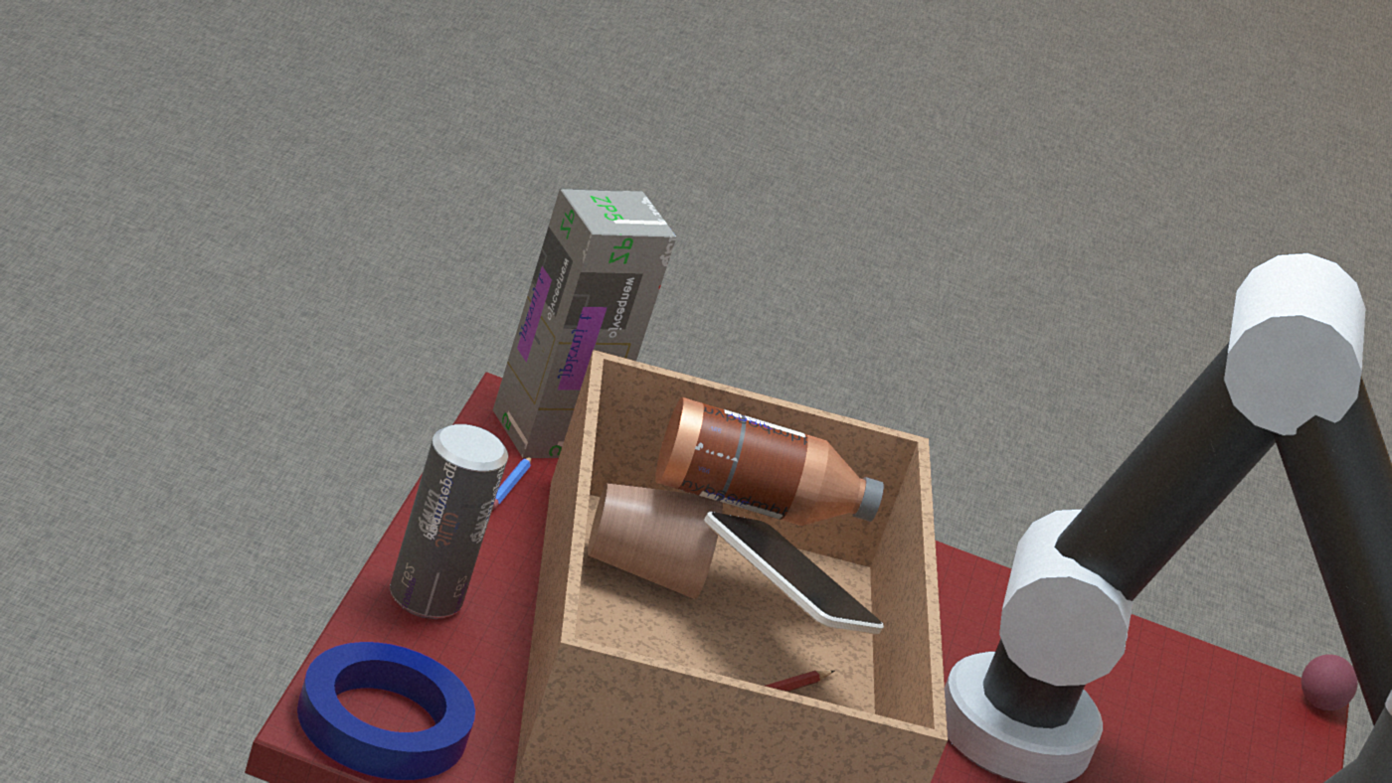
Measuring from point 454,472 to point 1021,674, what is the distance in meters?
0.43

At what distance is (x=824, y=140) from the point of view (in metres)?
5.03

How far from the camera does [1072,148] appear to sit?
526.6 centimetres

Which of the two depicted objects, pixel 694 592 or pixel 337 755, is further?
pixel 694 592

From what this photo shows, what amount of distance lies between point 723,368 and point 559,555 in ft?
6.75

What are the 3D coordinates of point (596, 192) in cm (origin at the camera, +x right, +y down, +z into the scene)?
(-7.5, -14.9, 250.1)

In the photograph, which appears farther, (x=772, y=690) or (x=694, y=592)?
(x=694, y=592)

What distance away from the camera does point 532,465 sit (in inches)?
99.97

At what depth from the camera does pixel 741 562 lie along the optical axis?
2.50 meters

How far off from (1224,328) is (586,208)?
100.35 inches

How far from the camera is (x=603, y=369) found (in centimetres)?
246.6

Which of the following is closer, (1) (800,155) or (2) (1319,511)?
(2) (1319,511)

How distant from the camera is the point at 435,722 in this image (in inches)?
87.83

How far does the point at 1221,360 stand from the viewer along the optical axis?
7.339ft

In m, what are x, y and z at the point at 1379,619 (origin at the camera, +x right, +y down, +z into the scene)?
(0.450, 0.150, 2.202)

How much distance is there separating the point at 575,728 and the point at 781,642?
0.29m

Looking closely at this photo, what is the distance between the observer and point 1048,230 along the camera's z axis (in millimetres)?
4989
